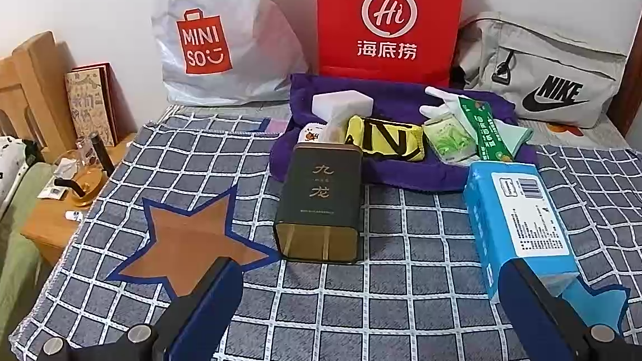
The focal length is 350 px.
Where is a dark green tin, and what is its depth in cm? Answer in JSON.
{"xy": [321, 207], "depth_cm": 31.7}
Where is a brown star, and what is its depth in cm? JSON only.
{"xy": [186, 244], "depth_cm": 33.6}
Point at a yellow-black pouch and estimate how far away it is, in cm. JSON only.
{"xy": [385, 140], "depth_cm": 46.7}
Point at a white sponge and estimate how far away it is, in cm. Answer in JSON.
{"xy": [341, 103], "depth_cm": 48.6}
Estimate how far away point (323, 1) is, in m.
0.49
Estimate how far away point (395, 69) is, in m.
0.56
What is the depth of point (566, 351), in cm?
6.5
